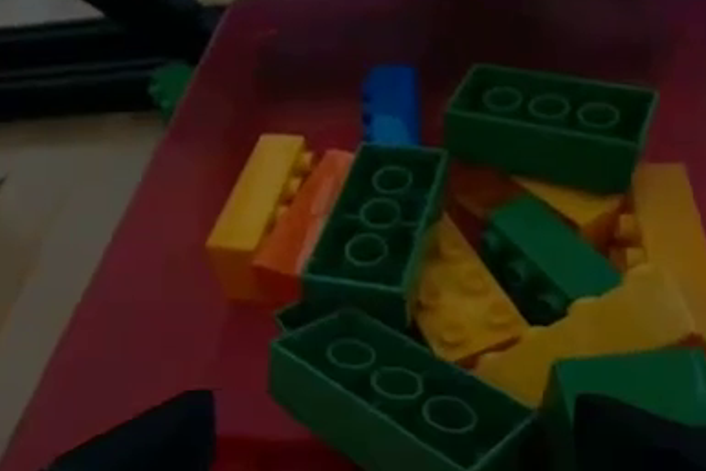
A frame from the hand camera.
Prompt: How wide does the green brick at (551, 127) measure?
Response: about 3.6 centimetres

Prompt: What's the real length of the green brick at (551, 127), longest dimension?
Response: about 6.4 centimetres

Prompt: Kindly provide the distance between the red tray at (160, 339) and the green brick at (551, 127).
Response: about 14.3 centimetres

